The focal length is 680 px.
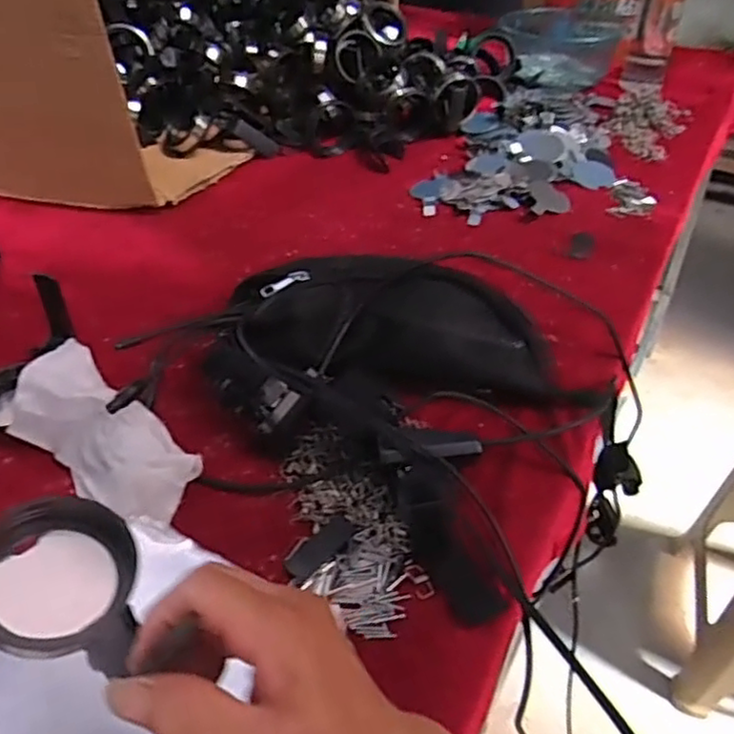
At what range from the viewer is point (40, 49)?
66.8 centimetres

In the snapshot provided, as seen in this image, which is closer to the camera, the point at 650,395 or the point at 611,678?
the point at 611,678

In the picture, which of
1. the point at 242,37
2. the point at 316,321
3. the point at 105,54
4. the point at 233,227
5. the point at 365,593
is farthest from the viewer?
the point at 242,37

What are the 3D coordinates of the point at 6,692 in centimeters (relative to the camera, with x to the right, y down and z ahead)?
(-19.8, 17.9, 37.3)

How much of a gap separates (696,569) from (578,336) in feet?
2.37

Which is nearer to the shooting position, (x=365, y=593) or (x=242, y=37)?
(x=365, y=593)

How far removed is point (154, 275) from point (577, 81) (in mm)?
751

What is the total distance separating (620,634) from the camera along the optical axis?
1228 millimetres

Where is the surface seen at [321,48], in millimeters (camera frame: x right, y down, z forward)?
(-61, -431, 916)

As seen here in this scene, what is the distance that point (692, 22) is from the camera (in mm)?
1872

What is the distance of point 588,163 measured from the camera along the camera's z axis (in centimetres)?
86.6

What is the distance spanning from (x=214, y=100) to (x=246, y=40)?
24.2 cm

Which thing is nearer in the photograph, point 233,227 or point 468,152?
point 233,227

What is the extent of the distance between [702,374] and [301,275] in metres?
1.35

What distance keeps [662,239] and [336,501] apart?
0.50m

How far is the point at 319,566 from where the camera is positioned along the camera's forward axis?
1.470 ft

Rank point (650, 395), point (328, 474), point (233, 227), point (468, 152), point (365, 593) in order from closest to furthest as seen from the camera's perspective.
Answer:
point (365, 593), point (328, 474), point (233, 227), point (468, 152), point (650, 395)

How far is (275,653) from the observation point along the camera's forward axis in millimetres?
257

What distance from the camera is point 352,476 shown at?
49.7 cm

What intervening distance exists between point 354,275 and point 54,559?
301mm

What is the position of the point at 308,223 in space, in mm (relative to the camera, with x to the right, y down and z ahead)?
(-67, -164, 777)

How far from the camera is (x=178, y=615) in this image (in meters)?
0.27

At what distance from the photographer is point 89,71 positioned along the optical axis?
0.68 metres
